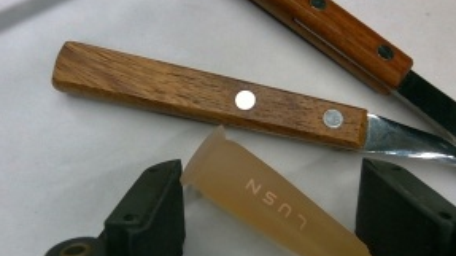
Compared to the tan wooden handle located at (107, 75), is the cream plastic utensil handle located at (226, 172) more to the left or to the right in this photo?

Right.

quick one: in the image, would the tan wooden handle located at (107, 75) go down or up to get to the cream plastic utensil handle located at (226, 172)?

Down.

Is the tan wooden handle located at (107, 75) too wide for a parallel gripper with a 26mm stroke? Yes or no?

No.

